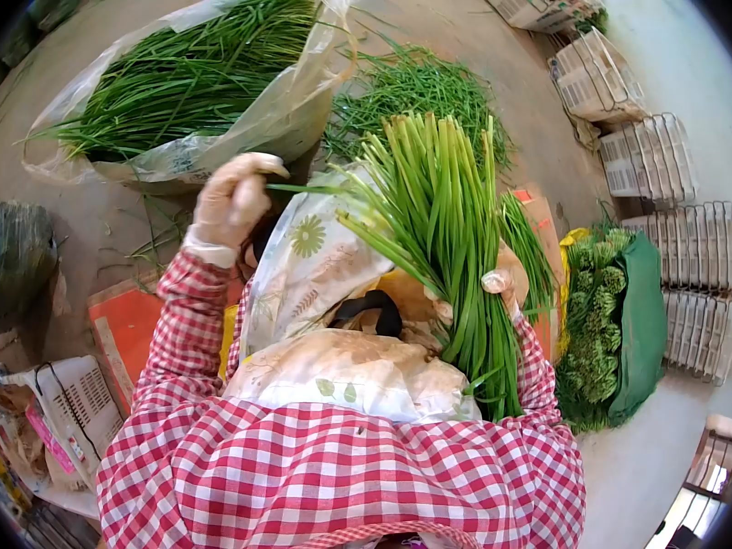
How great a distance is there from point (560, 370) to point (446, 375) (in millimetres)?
1255

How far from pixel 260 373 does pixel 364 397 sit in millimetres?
99

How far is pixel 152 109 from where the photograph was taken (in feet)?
1.005

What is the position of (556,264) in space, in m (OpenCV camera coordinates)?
(0.554, -0.032, 0.677)

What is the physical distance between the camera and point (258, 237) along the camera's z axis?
0.648 metres

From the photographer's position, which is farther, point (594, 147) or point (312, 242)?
point (594, 147)

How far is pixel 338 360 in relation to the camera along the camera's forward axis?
237 mm

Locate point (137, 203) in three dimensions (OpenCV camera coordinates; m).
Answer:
(-0.654, -0.208, 0.589)

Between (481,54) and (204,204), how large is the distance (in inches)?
53.38

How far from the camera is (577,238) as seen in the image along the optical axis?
3.657 ft

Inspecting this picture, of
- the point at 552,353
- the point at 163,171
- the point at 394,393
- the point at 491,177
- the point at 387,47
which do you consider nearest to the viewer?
the point at 394,393

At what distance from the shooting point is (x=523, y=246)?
60.0 cm

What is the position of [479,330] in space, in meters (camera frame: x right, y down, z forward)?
(0.119, 0.058, 0.272)

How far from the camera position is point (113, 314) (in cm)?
56.8

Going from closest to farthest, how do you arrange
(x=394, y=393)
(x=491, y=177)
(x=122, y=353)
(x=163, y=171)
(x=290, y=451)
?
(x=290, y=451), (x=394, y=393), (x=491, y=177), (x=163, y=171), (x=122, y=353)

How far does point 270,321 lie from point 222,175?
213 millimetres

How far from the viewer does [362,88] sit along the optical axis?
2.505 ft

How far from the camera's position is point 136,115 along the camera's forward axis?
292mm

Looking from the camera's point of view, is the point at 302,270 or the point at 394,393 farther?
the point at 302,270

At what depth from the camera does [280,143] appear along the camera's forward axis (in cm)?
45.9

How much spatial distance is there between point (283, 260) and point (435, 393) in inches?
11.05

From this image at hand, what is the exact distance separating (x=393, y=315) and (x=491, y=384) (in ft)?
0.476

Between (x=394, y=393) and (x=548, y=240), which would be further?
(x=548, y=240)
